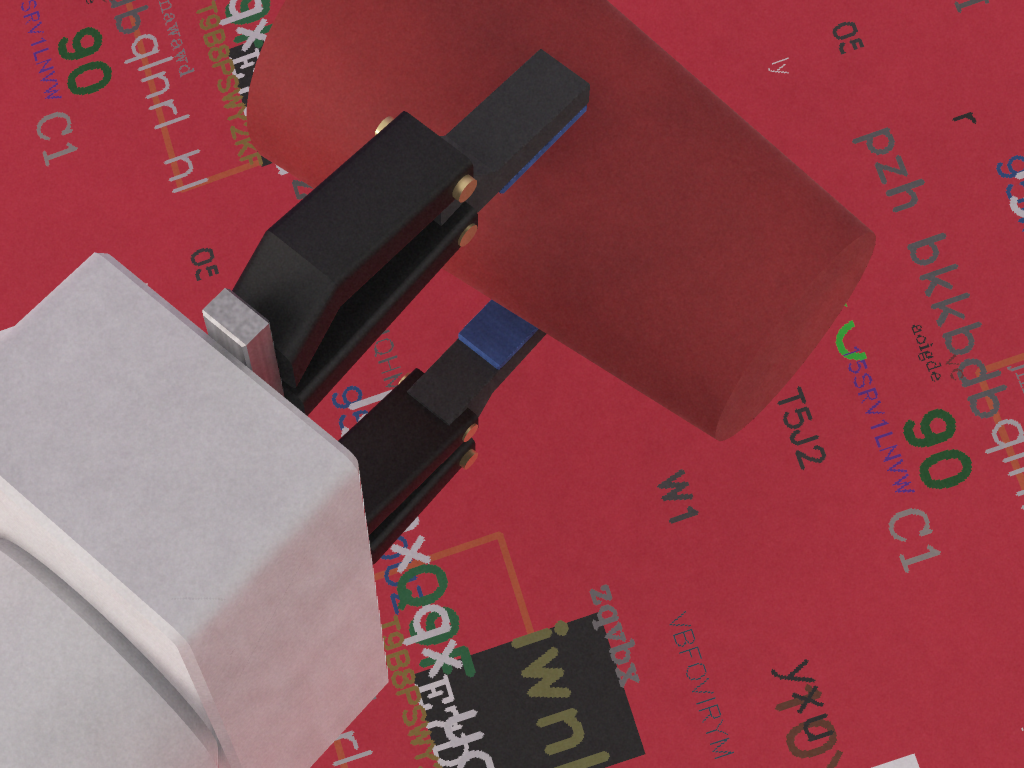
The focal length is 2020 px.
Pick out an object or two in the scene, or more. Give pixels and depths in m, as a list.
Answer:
- cup (609, 210): 0.367 m

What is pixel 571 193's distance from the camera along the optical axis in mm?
369

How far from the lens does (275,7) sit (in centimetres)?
54.5

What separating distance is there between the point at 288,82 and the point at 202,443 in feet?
0.33

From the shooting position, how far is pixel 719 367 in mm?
366

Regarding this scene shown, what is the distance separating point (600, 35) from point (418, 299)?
5.91 inches

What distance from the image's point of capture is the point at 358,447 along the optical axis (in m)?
0.41

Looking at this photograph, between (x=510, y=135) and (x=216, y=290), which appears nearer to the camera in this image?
(x=510, y=135)

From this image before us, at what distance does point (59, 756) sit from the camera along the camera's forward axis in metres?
0.32

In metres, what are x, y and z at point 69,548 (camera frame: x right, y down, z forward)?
(-0.067, 0.025, 0.303)

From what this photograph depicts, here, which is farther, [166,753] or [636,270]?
[636,270]

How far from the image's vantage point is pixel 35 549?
13.00 inches

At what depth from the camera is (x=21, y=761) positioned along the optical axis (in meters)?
0.32

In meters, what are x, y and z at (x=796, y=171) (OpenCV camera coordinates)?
(0.053, -0.040, 0.379)

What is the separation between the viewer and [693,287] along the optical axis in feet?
1.19

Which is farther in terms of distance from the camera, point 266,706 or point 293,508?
point 266,706

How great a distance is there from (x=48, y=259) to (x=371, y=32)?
0.19 m

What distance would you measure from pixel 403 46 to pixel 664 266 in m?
0.06
